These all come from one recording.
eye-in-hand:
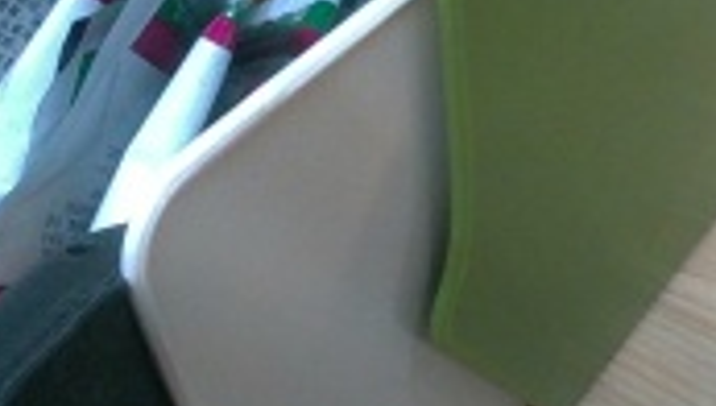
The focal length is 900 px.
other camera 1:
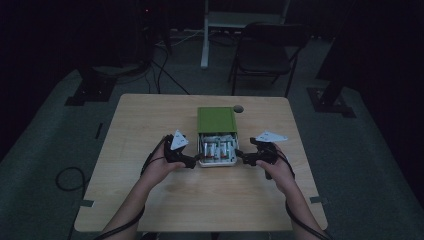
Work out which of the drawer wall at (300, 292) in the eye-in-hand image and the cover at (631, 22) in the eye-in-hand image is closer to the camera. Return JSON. {"estimate": "drawer wall"}
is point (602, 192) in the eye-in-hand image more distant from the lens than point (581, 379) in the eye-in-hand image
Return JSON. {"estimate": false}
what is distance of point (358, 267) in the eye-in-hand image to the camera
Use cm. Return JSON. {"estimate_cm": 9.7}
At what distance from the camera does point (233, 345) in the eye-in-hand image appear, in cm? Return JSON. {"estimate_cm": 8.8}
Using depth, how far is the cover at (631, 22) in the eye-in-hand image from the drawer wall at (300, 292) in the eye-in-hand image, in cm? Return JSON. {"estimate_cm": 7.1}
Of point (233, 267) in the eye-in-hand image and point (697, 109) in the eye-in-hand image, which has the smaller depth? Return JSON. {"estimate": "point (233, 267) in the eye-in-hand image"}
